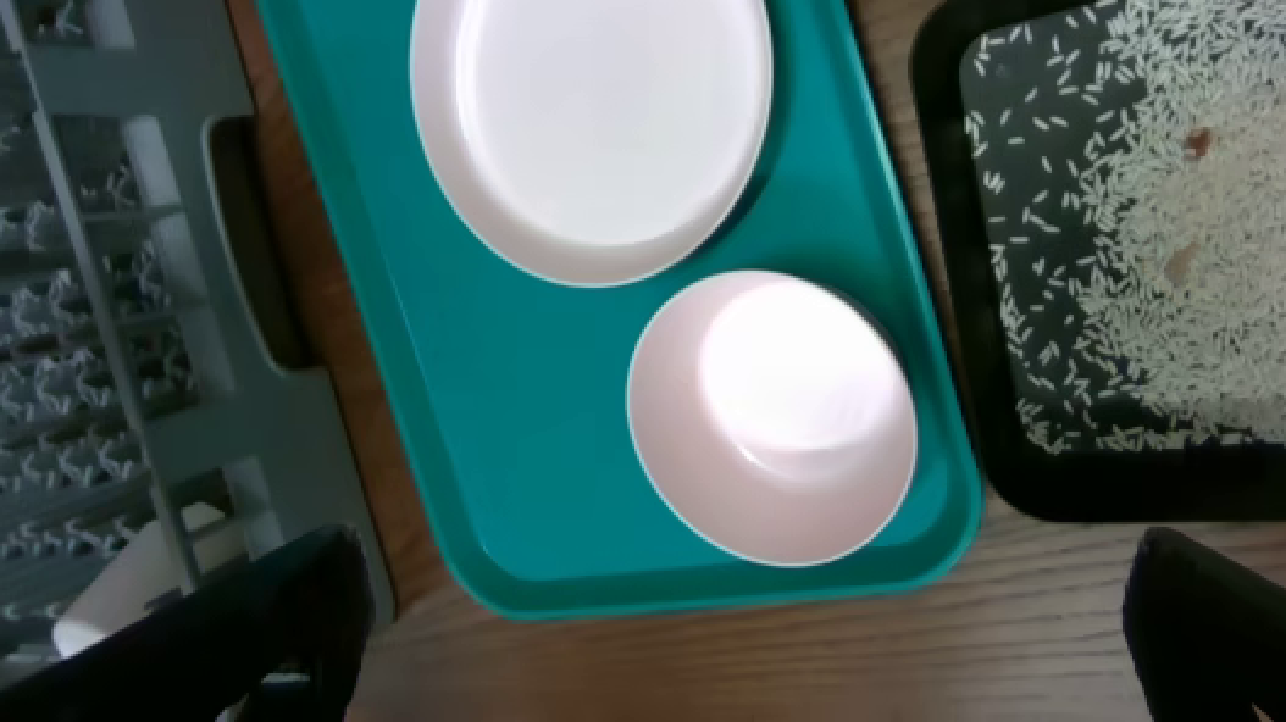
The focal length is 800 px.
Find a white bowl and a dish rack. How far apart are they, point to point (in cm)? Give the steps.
White bowl: pixel (769, 406), depth ≈ 35.6 cm
Dish rack: pixel (147, 415), depth ≈ 38.9 cm
Offset across the image ≈ 30.8 cm
Depth offset = 38.9 − 35.6 = 3.3 cm
Straight-line distance = √(offset across the image² + depth offset²) = √(30.8² + 3.3²) = 31.0 cm
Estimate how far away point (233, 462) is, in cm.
41.9
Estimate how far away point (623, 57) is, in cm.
35.1
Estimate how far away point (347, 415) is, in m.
0.478
